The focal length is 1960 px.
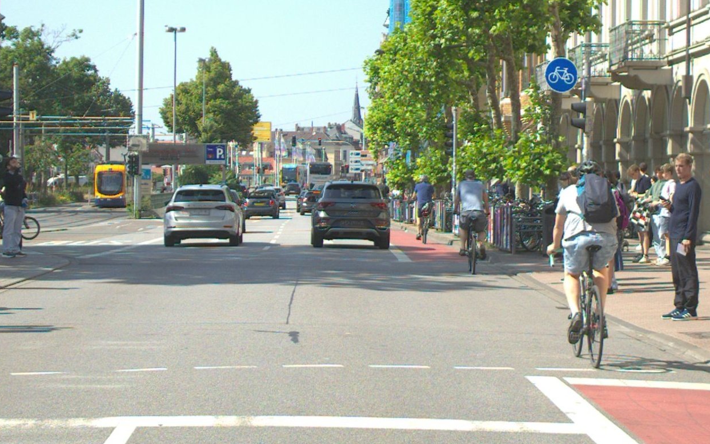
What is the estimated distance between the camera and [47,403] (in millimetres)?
13070

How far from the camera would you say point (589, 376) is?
1540 centimetres

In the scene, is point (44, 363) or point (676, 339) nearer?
point (44, 363)

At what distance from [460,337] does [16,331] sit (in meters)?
4.16

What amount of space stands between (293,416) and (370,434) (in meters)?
0.82

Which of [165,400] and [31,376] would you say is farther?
[31,376]

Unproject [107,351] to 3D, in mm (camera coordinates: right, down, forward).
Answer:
(-2079, 1079, 16449)

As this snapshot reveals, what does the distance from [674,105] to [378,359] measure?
35324mm

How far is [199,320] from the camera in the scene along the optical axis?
20129 mm

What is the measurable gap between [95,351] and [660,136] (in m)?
37.9

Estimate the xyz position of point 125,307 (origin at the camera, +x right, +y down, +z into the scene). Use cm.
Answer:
(-256, 95, 2178)

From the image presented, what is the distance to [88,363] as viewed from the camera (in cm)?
1547

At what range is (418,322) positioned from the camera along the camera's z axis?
20.4 m

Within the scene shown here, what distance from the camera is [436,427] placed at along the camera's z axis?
11909 mm

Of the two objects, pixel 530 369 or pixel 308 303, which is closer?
pixel 530 369

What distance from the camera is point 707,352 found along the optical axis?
18133mm

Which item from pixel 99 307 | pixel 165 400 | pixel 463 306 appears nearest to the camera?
pixel 165 400

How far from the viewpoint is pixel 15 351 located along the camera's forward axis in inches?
649

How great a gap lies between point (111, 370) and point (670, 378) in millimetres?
4421

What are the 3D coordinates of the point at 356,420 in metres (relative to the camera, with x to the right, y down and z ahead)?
(0.01, 1.22, 12.09)

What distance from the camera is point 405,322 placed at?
66.9 ft

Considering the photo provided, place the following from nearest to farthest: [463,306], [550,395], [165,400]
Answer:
1. [165,400]
2. [550,395]
3. [463,306]

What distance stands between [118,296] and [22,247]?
39.5ft
